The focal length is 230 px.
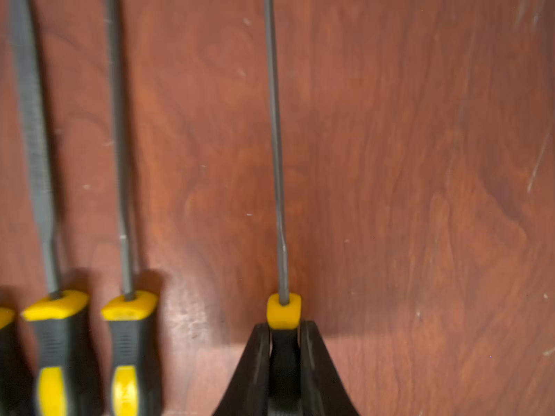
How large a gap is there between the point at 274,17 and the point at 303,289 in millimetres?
97

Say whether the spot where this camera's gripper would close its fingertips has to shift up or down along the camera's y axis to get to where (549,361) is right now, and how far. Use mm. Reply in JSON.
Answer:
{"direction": "down", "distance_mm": 22}

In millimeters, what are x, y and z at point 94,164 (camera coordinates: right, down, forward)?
(-66, -15, 89)

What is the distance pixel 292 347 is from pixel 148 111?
0.09 metres

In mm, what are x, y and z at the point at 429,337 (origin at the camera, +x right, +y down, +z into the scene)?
(71, 56, 104)

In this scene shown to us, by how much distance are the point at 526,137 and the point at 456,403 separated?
0.394 feet

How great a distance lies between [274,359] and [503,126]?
12.3cm

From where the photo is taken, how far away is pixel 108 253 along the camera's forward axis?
0.09m

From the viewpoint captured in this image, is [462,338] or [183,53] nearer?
[183,53]

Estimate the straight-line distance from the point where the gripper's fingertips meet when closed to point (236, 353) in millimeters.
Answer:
26

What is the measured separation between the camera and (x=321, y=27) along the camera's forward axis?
0.08 metres

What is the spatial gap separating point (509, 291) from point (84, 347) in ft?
0.60

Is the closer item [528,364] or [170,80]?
[170,80]

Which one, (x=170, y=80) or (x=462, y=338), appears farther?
(x=462, y=338)

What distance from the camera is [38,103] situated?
0.08m

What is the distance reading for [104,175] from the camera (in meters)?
0.09

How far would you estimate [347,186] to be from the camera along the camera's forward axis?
3.63 inches

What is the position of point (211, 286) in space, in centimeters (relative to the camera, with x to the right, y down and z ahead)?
(-2.6, 3.0, 9.7)

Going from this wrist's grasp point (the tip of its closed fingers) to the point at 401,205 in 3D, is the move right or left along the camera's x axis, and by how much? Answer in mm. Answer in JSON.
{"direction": "right", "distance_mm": 46}

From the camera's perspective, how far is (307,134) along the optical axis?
0.291 feet

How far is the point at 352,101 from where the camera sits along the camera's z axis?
87 millimetres

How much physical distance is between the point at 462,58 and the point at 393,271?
0.08 metres

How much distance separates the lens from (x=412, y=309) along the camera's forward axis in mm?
102

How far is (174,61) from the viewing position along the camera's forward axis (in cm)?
8.4

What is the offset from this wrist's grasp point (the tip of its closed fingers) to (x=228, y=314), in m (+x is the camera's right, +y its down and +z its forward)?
(-0.026, -0.009, 0.004)
